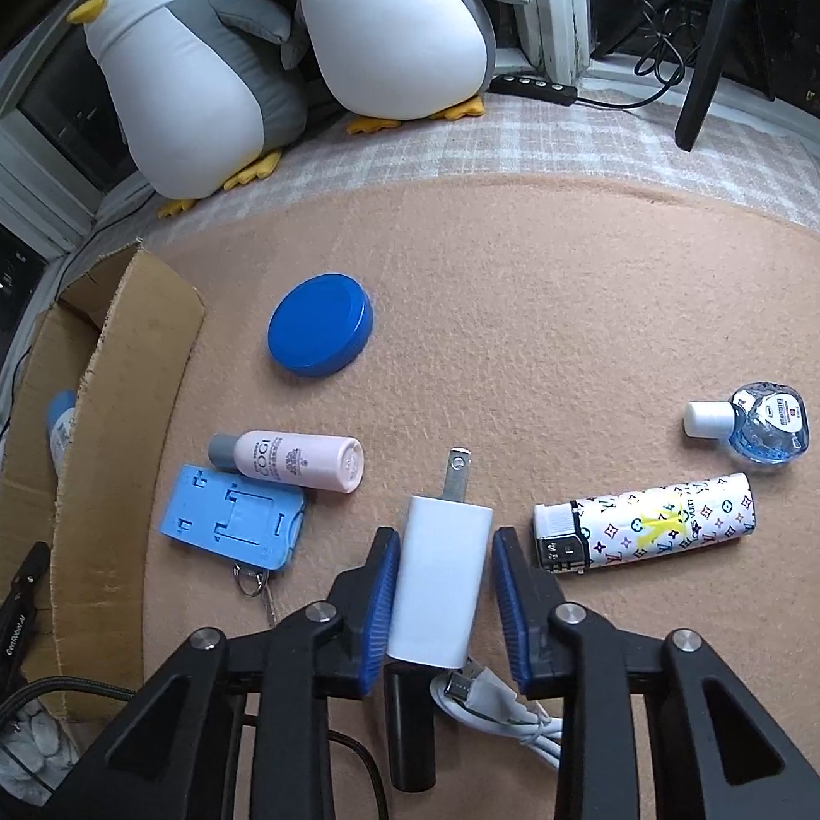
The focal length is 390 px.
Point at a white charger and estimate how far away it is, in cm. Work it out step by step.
Pixel: (444, 542)
Opposite edges: (401, 549), (483, 564)
Span in pixels = √((483 - 401)² + (564 - 549)²) = 83 px
True span ≈ 2.2 cm
Distance from the camera = focal length × true span / span in pixels = 390 × 2.2 / 83 = 10.3 cm
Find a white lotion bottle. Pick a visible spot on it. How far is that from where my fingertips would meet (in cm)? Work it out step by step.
Where the fingertips would meet: pixel (448, 546), depth ≈ 12.9 cm
White lotion bottle: pixel (322, 462), depth ≈ 13.1 cm
Ahead = object depth - fingertip depth = 13.1 - 12.9 = 0.2 cm
Right of the fingertips ≈ -4.4 cm
Down from the fingertips ≈ -2.8 cm
Distance = √(ahead² + right² + down²) = √(0.2² + (-4.4)² + (-2.8)²) = 5.2 cm
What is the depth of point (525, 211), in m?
0.17
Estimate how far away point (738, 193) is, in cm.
15.3
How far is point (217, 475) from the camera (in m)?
0.16
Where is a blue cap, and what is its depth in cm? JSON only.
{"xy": [322, 325], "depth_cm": 15.7}
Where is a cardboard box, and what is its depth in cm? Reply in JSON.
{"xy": [118, 334], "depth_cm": 13.1}
